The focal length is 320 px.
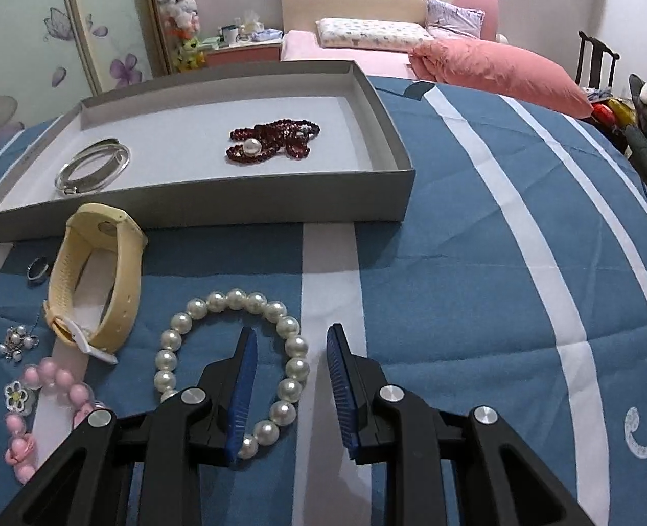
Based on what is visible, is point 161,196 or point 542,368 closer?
point 542,368

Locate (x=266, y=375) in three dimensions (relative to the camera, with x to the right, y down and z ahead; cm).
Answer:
(-2.3, 4.6, 12.1)

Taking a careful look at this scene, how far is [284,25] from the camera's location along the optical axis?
1611 mm

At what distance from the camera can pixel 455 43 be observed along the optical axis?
0.92 metres

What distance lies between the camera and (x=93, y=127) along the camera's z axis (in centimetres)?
27.1

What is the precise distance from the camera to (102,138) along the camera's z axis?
0.821 ft

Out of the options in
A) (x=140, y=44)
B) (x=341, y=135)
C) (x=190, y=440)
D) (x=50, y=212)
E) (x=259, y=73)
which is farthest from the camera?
(x=140, y=44)

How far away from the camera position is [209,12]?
4.961 ft

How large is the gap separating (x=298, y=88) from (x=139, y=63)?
1.91m

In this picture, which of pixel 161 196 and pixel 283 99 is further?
pixel 283 99

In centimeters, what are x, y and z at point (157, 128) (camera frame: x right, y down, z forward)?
(-15.7, -13.0, 25.2)

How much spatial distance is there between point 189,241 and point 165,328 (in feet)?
0.18

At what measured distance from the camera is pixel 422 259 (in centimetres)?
16.0

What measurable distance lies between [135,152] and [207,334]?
195 millimetres

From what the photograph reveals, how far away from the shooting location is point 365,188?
6.09 inches

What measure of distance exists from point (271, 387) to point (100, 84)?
1735 millimetres

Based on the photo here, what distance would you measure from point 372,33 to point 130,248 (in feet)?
5.86

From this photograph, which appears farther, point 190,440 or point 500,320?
point 500,320

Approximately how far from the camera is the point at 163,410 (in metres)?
0.07

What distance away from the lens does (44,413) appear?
9.5cm

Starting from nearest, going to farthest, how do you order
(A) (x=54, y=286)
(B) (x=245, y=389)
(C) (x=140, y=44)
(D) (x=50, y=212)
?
(B) (x=245, y=389)
(A) (x=54, y=286)
(D) (x=50, y=212)
(C) (x=140, y=44)

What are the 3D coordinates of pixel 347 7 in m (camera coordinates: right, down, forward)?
(0.200, -1.616, 1.519)

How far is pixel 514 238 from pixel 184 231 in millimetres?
200
